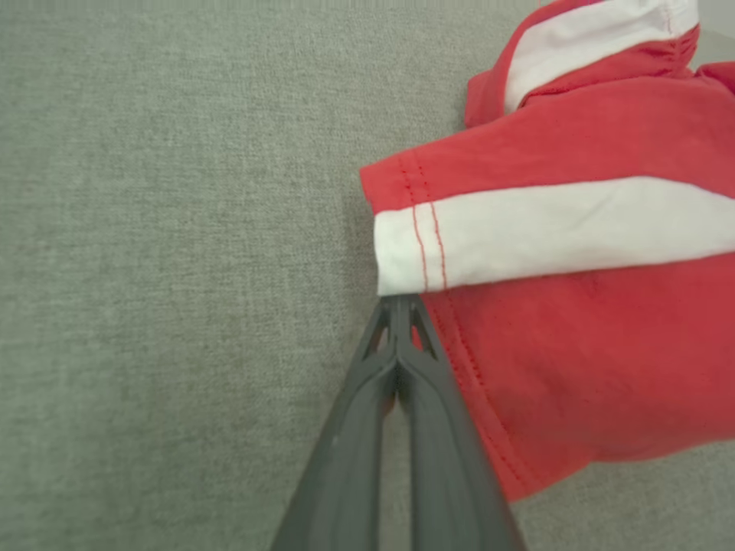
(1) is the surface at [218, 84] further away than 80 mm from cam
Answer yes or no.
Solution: Yes
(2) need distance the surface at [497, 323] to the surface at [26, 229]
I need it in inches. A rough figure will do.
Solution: They're about 5 in apart.
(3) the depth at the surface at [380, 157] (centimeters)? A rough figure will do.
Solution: About 14 cm.
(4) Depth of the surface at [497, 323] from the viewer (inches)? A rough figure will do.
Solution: Looks like 4 in.
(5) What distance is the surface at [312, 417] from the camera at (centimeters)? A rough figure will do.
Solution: It's about 10 cm away.
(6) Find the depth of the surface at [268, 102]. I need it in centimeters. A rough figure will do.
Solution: Estimated at 14 cm.
